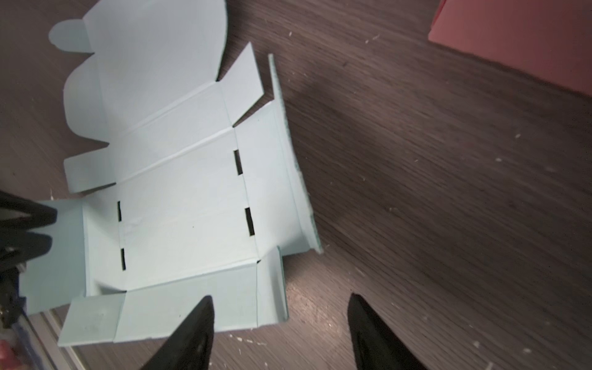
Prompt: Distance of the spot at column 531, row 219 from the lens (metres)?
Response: Somewhere near 0.110 metres.

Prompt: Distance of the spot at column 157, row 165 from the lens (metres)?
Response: Somewhere near 0.198 metres.

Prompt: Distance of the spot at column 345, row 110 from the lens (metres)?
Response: Somewhere near 0.143 metres.

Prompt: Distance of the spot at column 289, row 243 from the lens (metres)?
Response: Somewhere near 0.152 metres.

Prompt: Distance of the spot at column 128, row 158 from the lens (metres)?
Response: Somewhere near 0.211 metres.

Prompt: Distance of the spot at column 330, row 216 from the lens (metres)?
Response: Somewhere near 0.146 metres.

